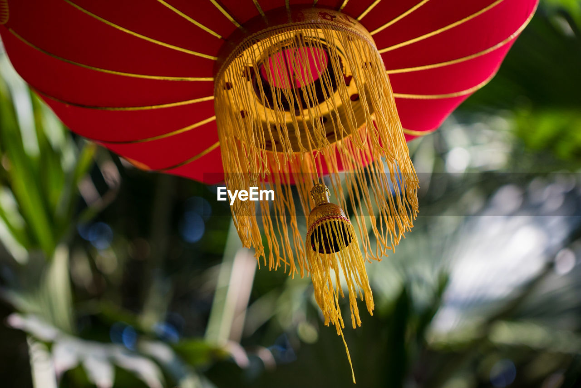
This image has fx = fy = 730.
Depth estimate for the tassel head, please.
Estimated at 20.7 inches.
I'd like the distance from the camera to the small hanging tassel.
About 21.1 inches from the camera.
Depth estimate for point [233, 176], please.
Looks like 20.9 inches.
